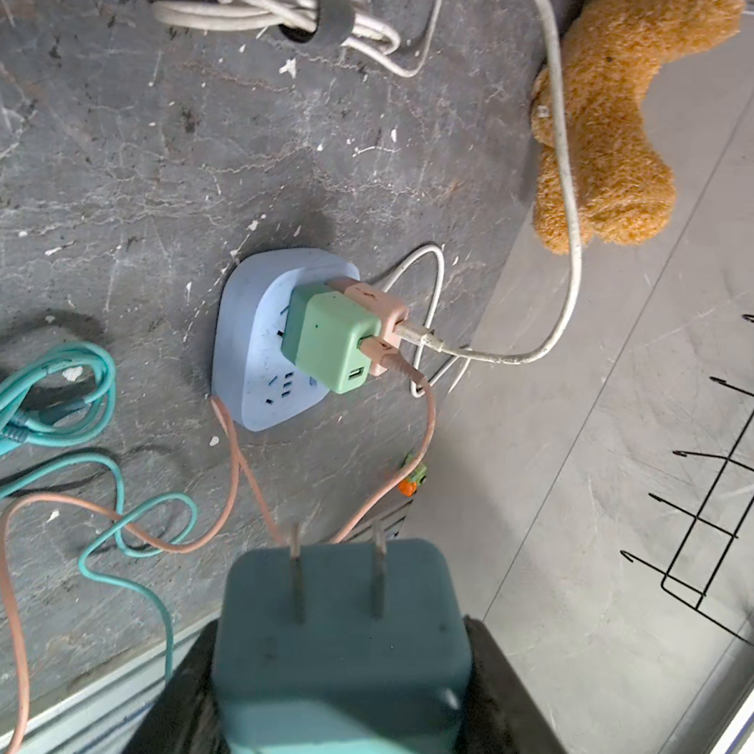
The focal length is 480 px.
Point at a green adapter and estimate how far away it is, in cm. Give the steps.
Location: (330, 323)
Endpoints: (288, 310), (370, 364)
Size in the image = √((370 − 288)² + (364 − 310)²) = 98 px
Real size ≈ 5.2 cm
Depth = focal length × real size ÷ size in the image = 480 × 5.2 ÷ 98 = 25.5 cm
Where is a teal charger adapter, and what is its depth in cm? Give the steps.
Location: (340, 651)
Endpoints: (214, 687), (470, 669)
Size in the image = √((470 − 214)² + (687 − 669)²) = 257 px
Real size ≈ 4.1 cm
Depth = focal length × real size ÷ size in the image = 480 × 4.1 ÷ 257 = 7.7 cm
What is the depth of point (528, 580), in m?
0.708
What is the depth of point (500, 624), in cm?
72.9
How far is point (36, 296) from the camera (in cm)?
18.3
